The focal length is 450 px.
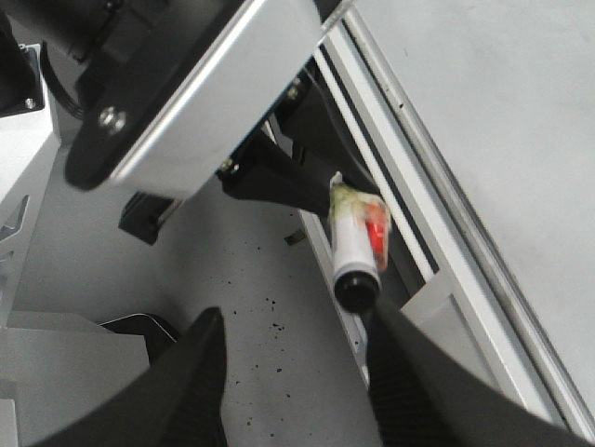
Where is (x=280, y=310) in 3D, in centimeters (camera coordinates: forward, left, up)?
(113.5, 5.2, -24.1)

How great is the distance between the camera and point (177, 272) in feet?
3.823

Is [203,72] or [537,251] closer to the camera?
[203,72]

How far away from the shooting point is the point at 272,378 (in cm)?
104.5

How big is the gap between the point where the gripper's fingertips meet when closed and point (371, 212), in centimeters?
8.8

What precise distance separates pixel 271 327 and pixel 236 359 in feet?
0.367

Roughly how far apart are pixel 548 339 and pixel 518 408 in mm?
232

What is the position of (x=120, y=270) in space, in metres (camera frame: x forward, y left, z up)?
(1.151, 0.455, -0.142)

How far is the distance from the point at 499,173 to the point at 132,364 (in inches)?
28.38

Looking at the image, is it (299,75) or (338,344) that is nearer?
(299,75)

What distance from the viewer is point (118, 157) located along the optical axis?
10.9 centimetres

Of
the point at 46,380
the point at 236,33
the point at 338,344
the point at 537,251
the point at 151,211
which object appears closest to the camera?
the point at 236,33

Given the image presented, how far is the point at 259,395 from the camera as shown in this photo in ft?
3.361

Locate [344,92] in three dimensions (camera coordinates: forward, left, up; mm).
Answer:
(490, -46, 130)

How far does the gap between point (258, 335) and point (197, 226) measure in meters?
0.345

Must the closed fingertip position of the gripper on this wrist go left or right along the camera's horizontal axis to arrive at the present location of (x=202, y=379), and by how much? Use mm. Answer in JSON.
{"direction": "left", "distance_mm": 19}

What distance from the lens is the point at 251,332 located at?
1.099 meters

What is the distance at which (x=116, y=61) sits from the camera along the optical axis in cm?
15.4

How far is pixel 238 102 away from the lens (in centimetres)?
11.2

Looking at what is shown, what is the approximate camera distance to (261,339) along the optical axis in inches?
43.00

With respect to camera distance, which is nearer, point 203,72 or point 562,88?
point 203,72

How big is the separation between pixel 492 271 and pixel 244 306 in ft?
2.944

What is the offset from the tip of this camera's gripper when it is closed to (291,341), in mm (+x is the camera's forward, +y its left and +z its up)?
(975, 24, -273)

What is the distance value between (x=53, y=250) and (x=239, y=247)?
465 millimetres

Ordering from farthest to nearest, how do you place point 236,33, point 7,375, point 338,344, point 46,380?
point 338,344 > point 46,380 > point 7,375 > point 236,33

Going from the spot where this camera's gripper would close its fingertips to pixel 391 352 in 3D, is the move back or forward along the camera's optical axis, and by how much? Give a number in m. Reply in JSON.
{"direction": "back", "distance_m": 0.022}

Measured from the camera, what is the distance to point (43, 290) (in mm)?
1102
